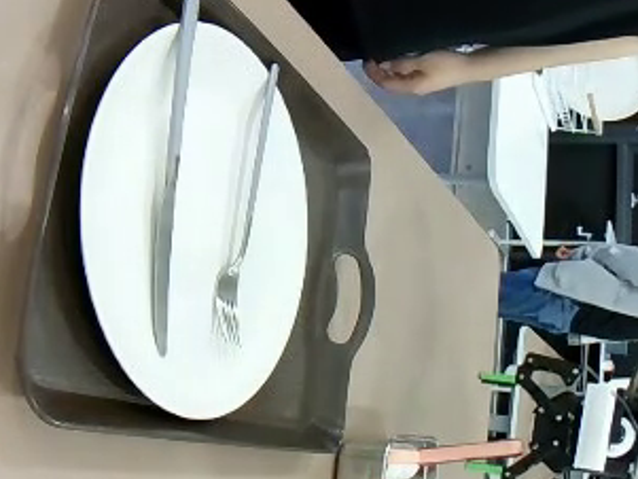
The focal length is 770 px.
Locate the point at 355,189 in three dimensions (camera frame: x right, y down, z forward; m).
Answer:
(0.033, -0.047, 0.722)

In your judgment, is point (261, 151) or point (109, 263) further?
point (261, 151)

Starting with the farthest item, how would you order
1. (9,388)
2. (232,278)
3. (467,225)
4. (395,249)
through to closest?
(467,225) → (395,249) → (232,278) → (9,388)

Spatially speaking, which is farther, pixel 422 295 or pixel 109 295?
pixel 422 295

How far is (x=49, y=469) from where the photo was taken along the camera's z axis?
38.6 centimetres

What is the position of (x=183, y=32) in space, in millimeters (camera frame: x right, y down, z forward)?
(-84, -128, 461)

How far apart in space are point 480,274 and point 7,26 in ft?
3.183

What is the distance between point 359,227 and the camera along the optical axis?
28.45 inches

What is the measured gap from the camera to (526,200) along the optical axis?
177.8 centimetres

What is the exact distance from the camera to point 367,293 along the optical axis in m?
0.731

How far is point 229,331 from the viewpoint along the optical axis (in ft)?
1.729

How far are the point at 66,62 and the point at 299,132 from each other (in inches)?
10.61

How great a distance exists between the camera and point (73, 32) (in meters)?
0.411

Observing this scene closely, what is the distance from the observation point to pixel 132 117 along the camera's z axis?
0.436 meters

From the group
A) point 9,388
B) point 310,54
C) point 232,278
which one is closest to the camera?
point 9,388

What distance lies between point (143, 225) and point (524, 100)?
4.608ft

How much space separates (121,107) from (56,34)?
0.057 metres

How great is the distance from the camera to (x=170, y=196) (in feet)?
1.514

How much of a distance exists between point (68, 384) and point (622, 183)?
4.461 meters

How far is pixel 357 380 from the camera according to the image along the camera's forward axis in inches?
30.25

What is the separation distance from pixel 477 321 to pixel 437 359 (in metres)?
0.215

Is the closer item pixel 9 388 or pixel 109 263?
pixel 9 388

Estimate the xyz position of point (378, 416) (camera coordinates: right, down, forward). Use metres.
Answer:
(0.063, 0.191, 0.817)
